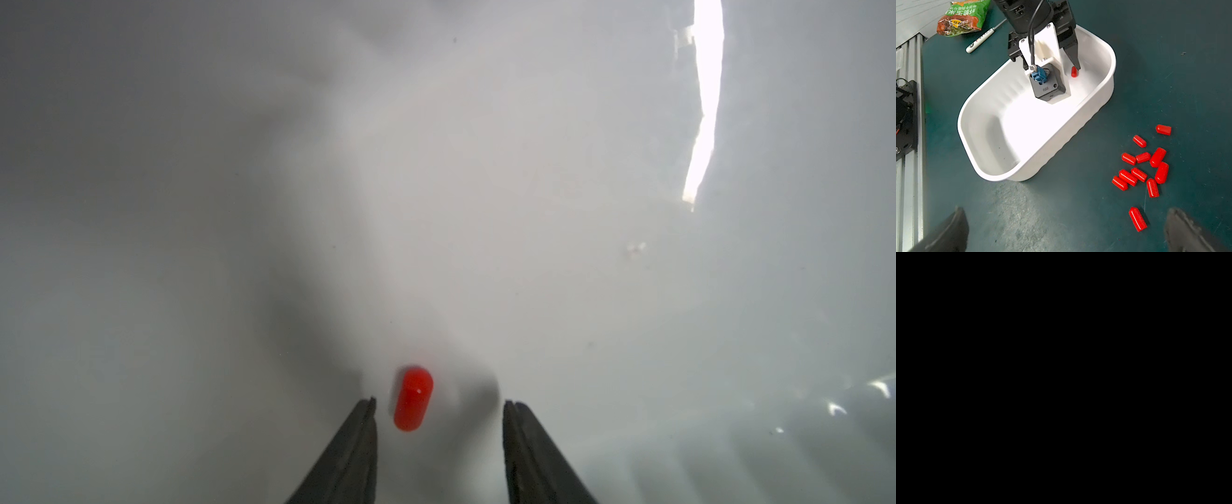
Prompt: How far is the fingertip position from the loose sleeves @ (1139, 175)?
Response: 8.1 in.

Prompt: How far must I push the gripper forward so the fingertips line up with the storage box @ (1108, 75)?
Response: 8.3 in.

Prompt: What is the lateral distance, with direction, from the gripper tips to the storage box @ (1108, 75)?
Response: Right by 2.4 in.

